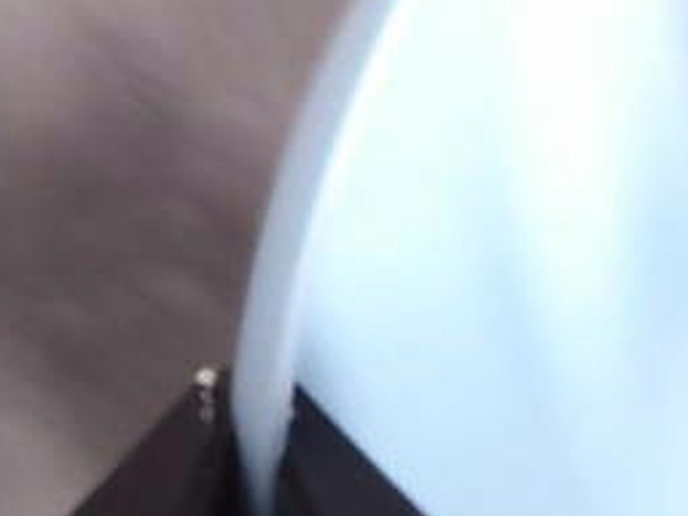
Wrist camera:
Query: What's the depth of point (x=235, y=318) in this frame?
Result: about 30 cm
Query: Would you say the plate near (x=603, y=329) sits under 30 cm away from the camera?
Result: yes
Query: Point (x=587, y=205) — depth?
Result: about 18 cm
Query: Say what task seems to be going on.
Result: Gripping a white dish-like object by its rim
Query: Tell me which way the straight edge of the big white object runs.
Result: The visible edge of the big white object is curved, not straight.
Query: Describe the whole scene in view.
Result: A large, smooth, pale bluish-white object with a curved rim, possibly a plate or bowl, fills the right side of the view. Dark gripper fingers appear at the bottom on either side of its rim, and the background on the left is a blurry brownish-grey.
